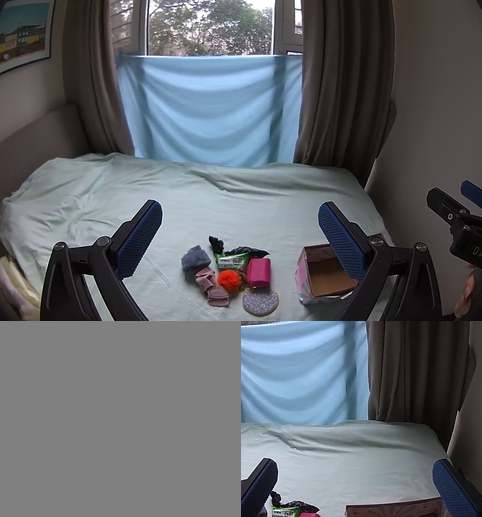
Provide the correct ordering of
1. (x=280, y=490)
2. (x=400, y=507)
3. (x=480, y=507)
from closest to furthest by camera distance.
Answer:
(x=480, y=507), (x=400, y=507), (x=280, y=490)

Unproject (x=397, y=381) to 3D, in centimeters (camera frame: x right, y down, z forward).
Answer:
(17.2, -17.3, 84.9)

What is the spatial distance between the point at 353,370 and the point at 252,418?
773mm

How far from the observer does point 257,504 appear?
0.080 metres

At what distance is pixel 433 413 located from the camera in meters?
0.962

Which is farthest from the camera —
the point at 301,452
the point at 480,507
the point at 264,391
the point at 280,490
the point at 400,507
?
the point at 264,391

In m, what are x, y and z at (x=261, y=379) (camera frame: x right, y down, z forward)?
(-0.618, -0.238, 1.002)

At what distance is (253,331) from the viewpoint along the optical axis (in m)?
0.860

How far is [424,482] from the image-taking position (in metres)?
0.630

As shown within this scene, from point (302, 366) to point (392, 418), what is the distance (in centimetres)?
57.6

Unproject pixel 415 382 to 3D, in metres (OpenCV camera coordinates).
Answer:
(0.272, -0.179, 0.882)

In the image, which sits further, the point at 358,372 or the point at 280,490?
the point at 358,372

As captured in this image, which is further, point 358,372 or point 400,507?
point 358,372

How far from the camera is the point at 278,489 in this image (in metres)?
0.596

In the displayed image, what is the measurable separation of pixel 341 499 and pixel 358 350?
2.436 feet

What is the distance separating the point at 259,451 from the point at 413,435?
72.3cm

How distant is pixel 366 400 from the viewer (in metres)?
1.066

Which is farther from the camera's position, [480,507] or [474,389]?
[474,389]

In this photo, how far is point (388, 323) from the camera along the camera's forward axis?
0.706 metres

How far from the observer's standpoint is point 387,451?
777 millimetres

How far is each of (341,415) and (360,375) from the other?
28.9 cm

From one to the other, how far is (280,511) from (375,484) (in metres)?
0.340

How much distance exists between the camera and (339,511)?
54.3 centimetres
